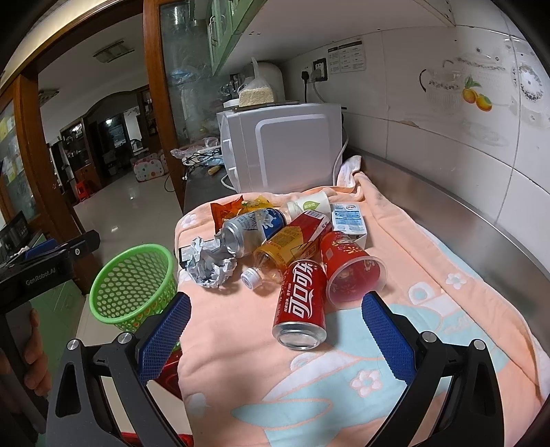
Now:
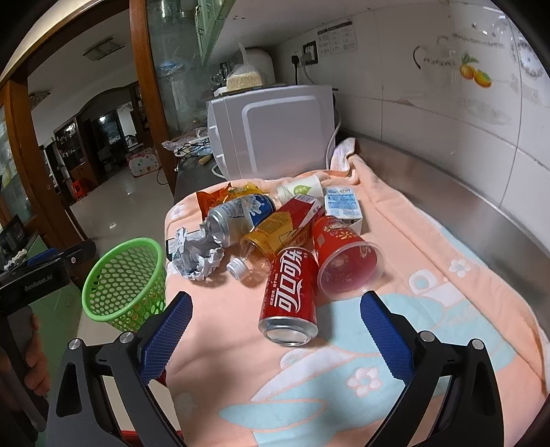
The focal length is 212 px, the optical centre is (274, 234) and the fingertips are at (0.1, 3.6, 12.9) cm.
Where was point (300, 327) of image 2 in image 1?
[311, 331]
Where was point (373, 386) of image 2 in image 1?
[374, 387]
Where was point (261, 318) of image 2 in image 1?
[275, 323]
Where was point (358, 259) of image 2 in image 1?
[362, 271]
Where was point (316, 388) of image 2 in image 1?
[323, 388]
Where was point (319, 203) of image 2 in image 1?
[327, 219]
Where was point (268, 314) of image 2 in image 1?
[282, 320]
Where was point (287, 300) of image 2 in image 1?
[300, 307]
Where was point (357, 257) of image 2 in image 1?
[361, 270]
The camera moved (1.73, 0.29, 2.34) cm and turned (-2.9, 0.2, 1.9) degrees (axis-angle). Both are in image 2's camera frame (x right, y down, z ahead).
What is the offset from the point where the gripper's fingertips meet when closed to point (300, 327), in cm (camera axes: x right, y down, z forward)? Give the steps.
Same point in image 1: (311, 331)
Lens distortion: too large to triangulate
Depth by eye ~ 19.3 cm
Right of the camera ~ 2.5 cm
Down from the camera ~ 9.1 cm
Offset = (right, down, depth) - fingertips = (2.5, 9.1, 19.3) - (0.1, 3.6, 12.9) = (2.4, 5.5, 6.4) cm
Between the fingers? no
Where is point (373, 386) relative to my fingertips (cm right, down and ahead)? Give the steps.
Same point in image 1: (374, 387)
Lens distortion: too large to triangulate
Depth by eye ~ 16.9 cm
Right of the camera ~ 10.8 cm
Down from the camera ~ 16.8 cm
Offset = (right, down, depth) - fingertips = (10.8, 16.8, 16.9) - (0.1, 3.6, 12.9) = (10.7, 13.2, 4.0) cm
Between the fingers? no
